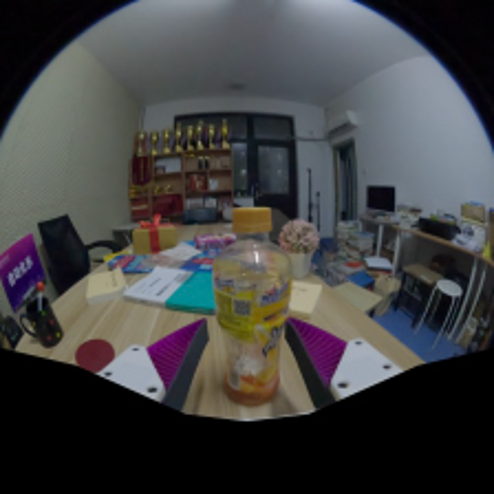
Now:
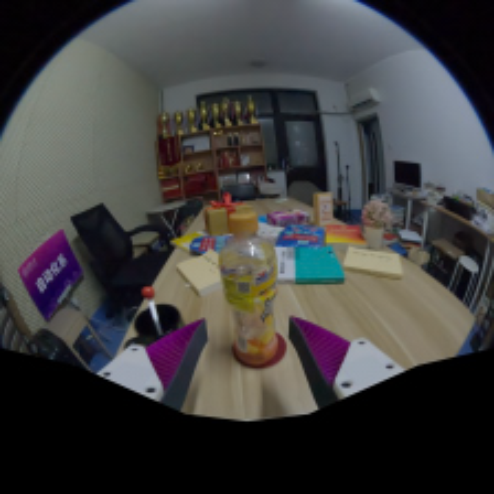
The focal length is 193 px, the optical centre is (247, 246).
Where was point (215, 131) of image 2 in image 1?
[186, 153]
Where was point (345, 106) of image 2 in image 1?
[322, 132]
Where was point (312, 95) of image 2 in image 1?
[288, 121]
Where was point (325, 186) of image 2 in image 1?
[294, 213]
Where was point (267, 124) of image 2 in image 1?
[240, 149]
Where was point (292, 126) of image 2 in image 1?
[265, 152]
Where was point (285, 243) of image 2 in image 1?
[189, 266]
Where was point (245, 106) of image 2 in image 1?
[219, 130]
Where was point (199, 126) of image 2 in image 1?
[172, 148]
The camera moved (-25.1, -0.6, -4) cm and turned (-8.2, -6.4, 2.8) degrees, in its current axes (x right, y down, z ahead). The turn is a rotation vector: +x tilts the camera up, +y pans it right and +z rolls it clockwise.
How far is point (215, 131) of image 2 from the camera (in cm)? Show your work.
Match in image 1: (186, 153)
Lens distortion: too large to triangulate
Depth by eye ≈ 273.3 cm
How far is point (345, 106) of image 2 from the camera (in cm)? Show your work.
Match in image 1: (322, 132)
Lens distortion: too large to triangulate
Depth by eye ≈ 276.6 cm
